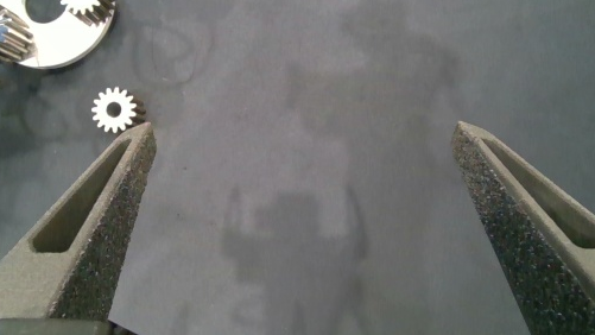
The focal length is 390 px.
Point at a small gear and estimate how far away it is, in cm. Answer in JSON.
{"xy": [118, 111], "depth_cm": 36.5}
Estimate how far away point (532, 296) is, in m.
0.086
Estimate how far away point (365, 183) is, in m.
0.361
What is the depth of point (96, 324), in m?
0.064
